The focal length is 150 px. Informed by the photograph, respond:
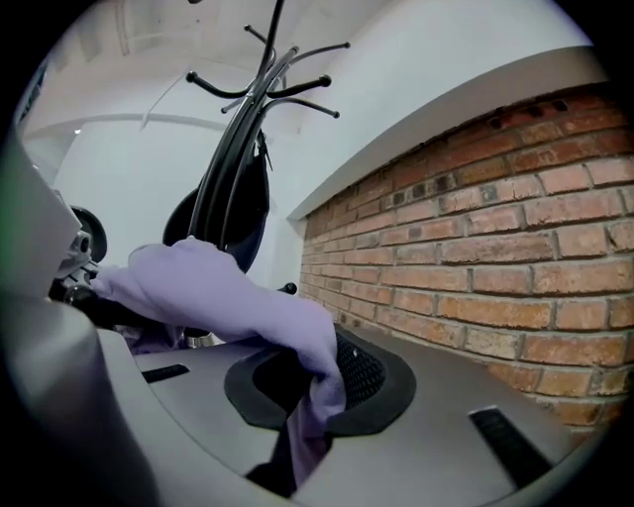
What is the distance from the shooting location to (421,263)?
0.321 m

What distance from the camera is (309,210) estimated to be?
838mm

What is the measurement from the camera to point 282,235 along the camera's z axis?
98.3cm

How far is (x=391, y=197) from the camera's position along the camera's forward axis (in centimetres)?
42.5

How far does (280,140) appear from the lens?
1067 millimetres

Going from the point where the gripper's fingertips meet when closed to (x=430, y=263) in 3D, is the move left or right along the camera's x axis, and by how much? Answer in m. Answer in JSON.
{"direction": "right", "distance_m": 0.257}

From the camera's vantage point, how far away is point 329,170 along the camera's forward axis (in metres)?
0.508

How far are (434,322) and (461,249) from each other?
0.167m

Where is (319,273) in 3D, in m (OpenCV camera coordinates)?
(-0.011, 0.114, 0.754)

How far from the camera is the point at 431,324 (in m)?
0.268

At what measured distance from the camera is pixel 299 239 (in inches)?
40.25

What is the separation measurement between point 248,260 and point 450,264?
380 millimetres

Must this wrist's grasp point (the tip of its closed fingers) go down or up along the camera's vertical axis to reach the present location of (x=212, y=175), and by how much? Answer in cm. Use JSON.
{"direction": "up", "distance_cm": 14.7}

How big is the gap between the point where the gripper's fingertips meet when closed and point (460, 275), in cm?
31.6

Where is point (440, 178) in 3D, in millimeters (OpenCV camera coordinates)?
(293, -180, 290)

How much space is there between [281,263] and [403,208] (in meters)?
0.785

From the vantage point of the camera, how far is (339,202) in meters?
0.695

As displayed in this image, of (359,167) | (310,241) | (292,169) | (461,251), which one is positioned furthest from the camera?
(292,169)

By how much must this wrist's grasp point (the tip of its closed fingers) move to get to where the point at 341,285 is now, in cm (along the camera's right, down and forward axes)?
(8.5, 8.3, 47.5)

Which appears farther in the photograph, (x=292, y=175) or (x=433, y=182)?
(x=292, y=175)

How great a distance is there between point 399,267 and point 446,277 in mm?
125

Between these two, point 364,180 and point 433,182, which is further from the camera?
point 364,180

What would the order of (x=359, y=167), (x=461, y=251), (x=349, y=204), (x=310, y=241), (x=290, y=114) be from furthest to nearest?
(x=290, y=114) → (x=310, y=241) → (x=349, y=204) → (x=359, y=167) → (x=461, y=251)

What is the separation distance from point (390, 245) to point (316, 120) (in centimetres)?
92.1

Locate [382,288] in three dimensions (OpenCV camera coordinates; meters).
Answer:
(0.177, 0.108, 0.409)

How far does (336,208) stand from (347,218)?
12.2cm

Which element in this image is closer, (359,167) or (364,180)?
(359,167)
